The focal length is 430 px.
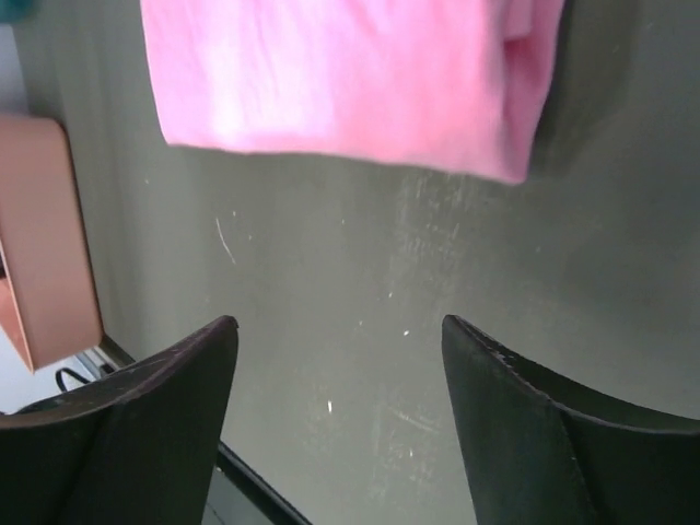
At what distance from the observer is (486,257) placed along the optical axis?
0.18m

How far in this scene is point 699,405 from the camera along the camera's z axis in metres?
0.14

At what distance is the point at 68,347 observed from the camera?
54.0cm

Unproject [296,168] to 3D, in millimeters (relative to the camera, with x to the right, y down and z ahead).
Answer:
(-30, -55, 242)

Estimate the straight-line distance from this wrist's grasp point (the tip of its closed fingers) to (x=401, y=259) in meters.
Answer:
0.07

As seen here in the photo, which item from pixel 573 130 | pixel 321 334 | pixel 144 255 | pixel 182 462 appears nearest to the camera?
pixel 182 462

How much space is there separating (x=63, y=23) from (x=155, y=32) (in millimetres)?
249

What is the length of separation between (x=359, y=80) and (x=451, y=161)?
0.171ft

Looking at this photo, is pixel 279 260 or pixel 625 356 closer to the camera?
pixel 625 356

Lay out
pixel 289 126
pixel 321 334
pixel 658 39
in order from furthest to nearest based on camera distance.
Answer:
1. pixel 321 334
2. pixel 289 126
3. pixel 658 39

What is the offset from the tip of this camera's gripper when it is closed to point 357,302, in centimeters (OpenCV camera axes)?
(0.8, 0.0, 8.7)

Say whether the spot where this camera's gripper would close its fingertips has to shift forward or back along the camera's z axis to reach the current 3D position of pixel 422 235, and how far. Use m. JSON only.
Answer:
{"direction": "forward", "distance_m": 0.048}

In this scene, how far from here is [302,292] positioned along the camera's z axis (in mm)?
265

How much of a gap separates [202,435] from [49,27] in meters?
0.52

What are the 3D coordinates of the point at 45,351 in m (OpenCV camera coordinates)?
(-0.375, 0.105, 0.521)

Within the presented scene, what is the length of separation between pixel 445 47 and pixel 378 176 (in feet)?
0.24

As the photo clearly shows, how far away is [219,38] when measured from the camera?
0.22 metres

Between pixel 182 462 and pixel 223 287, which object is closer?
pixel 182 462

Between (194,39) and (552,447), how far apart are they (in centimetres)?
25.0

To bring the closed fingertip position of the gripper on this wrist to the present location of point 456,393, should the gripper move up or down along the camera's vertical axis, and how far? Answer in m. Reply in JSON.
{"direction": "down", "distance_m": 0.019}

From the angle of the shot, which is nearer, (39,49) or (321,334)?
(321,334)

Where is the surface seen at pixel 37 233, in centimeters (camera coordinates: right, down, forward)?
(-34.9, -3.6, 47.3)

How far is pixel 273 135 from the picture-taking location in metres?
0.20

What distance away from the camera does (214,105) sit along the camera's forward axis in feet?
0.75

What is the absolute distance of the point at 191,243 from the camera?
345mm

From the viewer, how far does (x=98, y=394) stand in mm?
80
